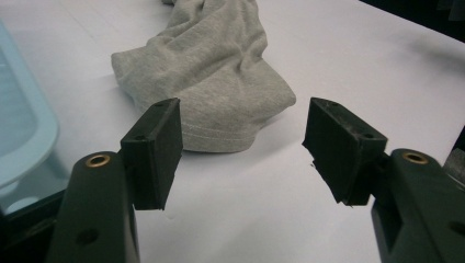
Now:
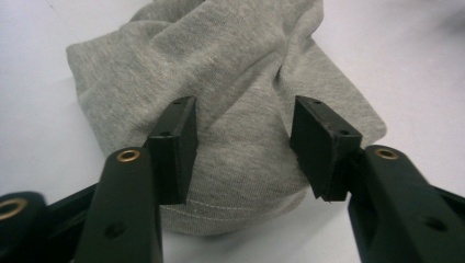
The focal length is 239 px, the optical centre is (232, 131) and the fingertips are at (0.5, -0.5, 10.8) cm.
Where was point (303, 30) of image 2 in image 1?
[254, 49]
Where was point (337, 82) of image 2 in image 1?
[272, 75]
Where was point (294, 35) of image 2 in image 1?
[248, 51]
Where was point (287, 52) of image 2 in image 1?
[243, 58]
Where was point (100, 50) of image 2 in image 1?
[132, 56]
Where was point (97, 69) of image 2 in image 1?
[130, 65]
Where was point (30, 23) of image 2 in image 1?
[77, 45]
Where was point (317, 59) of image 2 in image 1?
[263, 66]
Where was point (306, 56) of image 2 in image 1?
[257, 64]
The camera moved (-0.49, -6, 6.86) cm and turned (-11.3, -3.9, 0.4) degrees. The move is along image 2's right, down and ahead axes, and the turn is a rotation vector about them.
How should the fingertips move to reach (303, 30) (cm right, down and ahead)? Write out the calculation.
In image 1: (254, 49)
Lens distortion: small
Without the rotation = (254, 49) rotated by (11.3, 3.9, -0.4) degrees = (273, -10)
Parallax in y = -10 - 30 = -40 px
Pixels from centre = -10 - 131 = -141 px
Depth = (focal length · move down - pixels from centre · move ahead) / parallax = (239 · (-6) - (-141) · 6.86) / (-40) = (-1434 - (-967.26)) / (-40) = -466.74 / (-40) = 11.7 cm
Right of the camera = (x - centre x) · depth / focal length = (303 - 232) · 11.7 / 239 = 3.5 cm
Down from the camera = (y - centre y) · depth / focal length = (30 - 131) · 11.7 / 239 = -4.9 cm
Offset = (right, down, depth) - fingertips = (3.5, -4.9, 11.7) - (0.5, -0.5, 10.8) = (3.0, -4.4, 0.9) cm
If I closed now, would that point be between the fingertips? no
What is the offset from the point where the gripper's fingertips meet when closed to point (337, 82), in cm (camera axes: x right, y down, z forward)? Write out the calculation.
In image 1: (272, 75)
Lens distortion: small
Without the rotation = (272, 75) rotated by (11.3, 3.9, -0.4) degrees = (292, 21)
Parallax in y = 21 - 82 = -61 px
Pixels from centre = 21 - 131 = -110 px
Depth = (focal length · move down - pixels from centre · move ahead) / parallax = (239 · (-6) - (-110) · 6.86) / (-61) = (-1434 - (-754.6)) / (-61) = -679.4 / (-61) = 11.1 cm
Right of the camera = (x - centre x) · depth / focal length = (337 - 232) · 11.1 / 239 = 4.9 cm
Down from the camera = (y - centre y) · depth / focal length = (82 - 131) · 11.1 / 239 = -2.3 cm
Offset = (right, down, depth) - fingertips = (4.9, -2.3, 11.1) - (0.5, -0.5, 10.8) = (4.4, -1.8, 0.3) cm
If I closed now, would that point be between the fingertips? maybe
